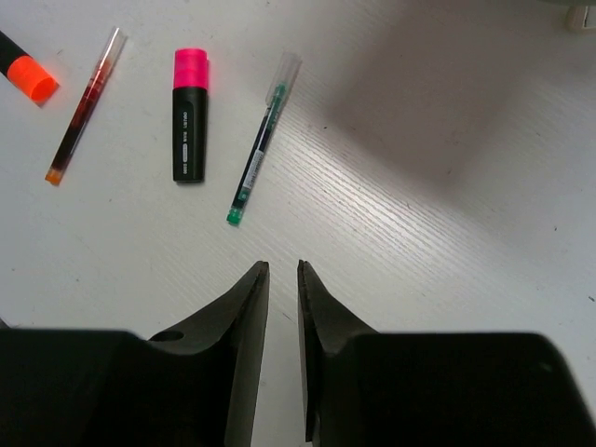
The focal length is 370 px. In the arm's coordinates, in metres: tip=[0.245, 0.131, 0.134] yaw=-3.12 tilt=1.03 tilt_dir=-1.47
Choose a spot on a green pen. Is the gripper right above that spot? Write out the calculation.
Green pen: at (264, 140)
Spot straight below the gripper: (310, 274)
Gap right in the picture ~ -0.036 m
Gap up in the picture ~ 0.102 m
Picture right, in the arm's axes = (cos(yaw), sin(yaw)) = (cos(-3.12), sin(-3.12)) = (-1.000, -0.022)
Picture up, in the arm's axes = (-sin(yaw), cos(yaw)) = (0.022, -1.000)
Move = gap right * picture right + gap up * picture up = -0.036 * (-1.000, -0.022) + 0.102 * (0.022, -1.000) = (0.038, -0.101) m
Goal = tip + move = (0.245, 0.131) + (0.038, -0.101) = (0.283, 0.030) m
Distance to move = sqrt(0.038**2 + (-0.101)**2) = 0.108 m
Lined up (within 0.02 m)? 0.108 >= 0.02, so no
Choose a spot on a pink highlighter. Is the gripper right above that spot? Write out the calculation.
Pink highlighter: at (189, 115)
Spot straight below the gripper: (310, 274)
Gap right in the picture ~ -0.092 m
Gap up in the picture ~ 0.121 m
Picture right, in the arm's axes = (cos(yaw), sin(yaw)) = (cos(-3.12), sin(-3.12)) = (-1.000, -0.022)
Picture up, in the arm's axes = (-sin(yaw), cos(yaw)) = (0.022, -1.000)
Move = gap right * picture right + gap up * picture up = -0.092 * (-1.000, -0.022) + 0.121 * (0.022, -1.000) = (0.095, -0.119) m
Goal = tip + move = (0.245, 0.131) + (0.095, -0.119) = (0.340, 0.012) m
Distance to move = sqrt(0.095**2 + (-0.119)**2) = 0.152 m
Lined up (within 0.02 m)? 0.152 >= 0.02, so no
